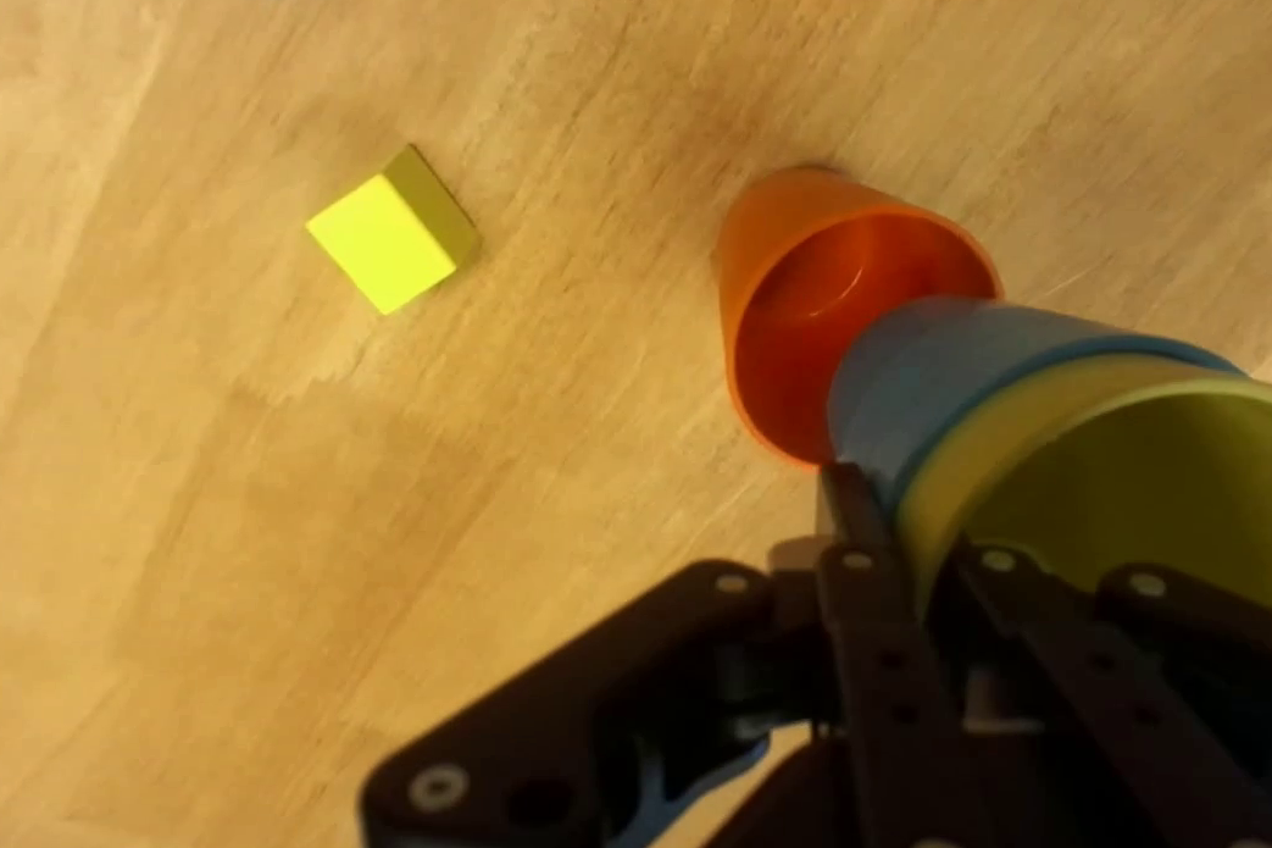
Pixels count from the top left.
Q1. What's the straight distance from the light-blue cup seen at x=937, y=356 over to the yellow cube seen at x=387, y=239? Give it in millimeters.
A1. My estimate is 168 mm.

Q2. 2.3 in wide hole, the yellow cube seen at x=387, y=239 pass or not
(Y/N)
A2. Y

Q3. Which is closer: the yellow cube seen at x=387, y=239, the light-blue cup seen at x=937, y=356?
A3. The light-blue cup.

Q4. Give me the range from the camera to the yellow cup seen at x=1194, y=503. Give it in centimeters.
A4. Roughly 17.9 cm.

